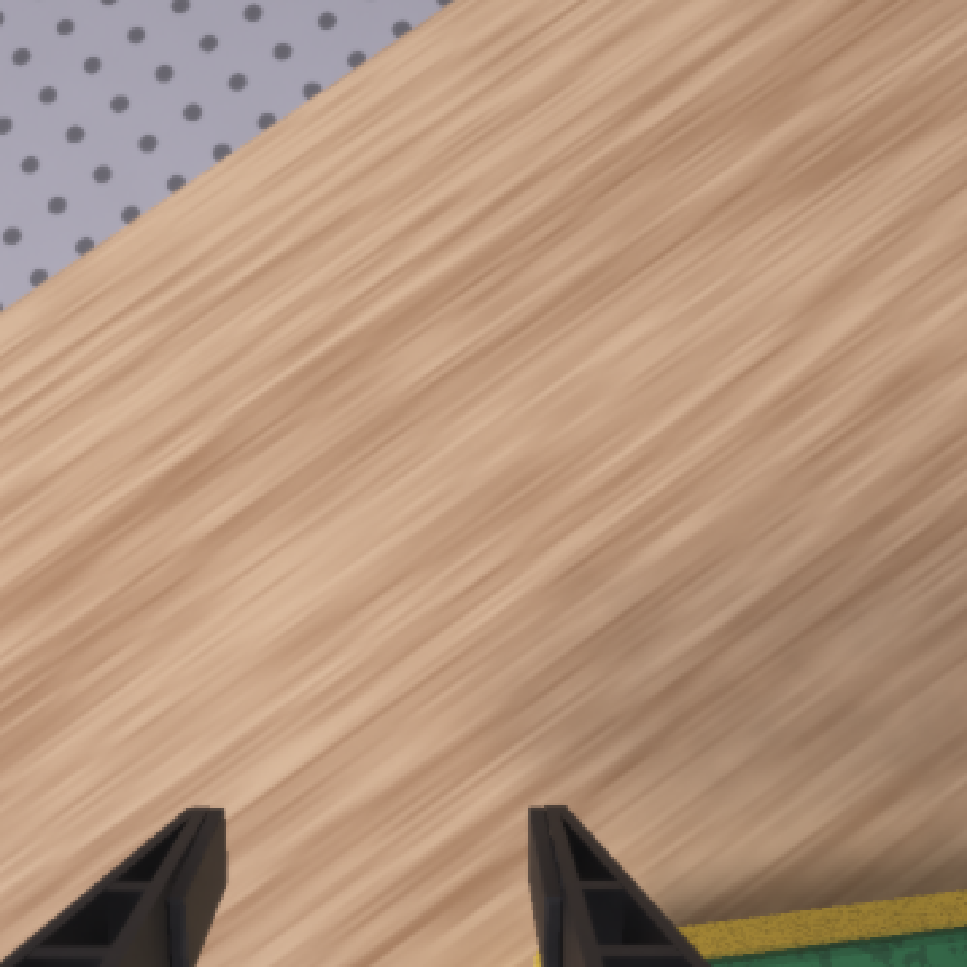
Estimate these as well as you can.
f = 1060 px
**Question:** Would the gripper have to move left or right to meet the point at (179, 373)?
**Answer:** Left.

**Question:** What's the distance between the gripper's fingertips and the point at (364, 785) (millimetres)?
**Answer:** Approximately 68 mm.

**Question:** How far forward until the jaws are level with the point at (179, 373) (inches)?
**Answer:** Approximately 4 in.

